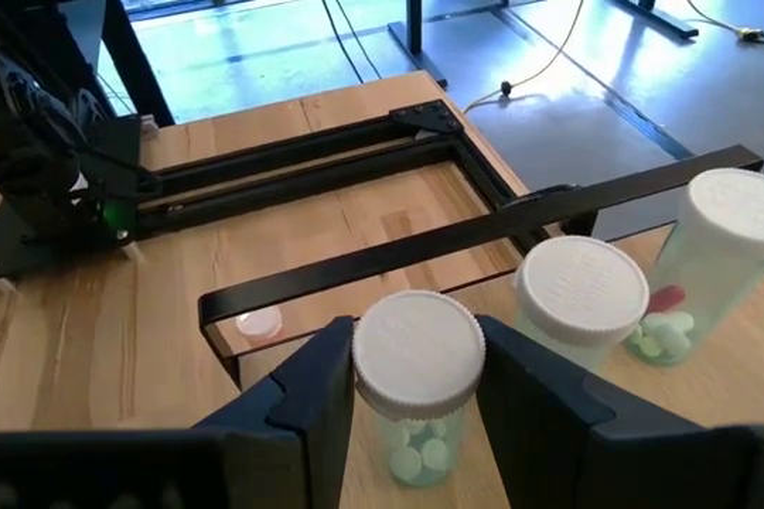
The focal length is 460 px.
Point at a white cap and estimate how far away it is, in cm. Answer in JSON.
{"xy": [418, 337], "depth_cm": 9.4}
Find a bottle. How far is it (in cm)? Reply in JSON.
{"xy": [582, 289], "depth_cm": 9.6}
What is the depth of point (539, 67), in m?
2.331
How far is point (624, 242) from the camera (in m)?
0.181
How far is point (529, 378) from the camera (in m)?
0.074
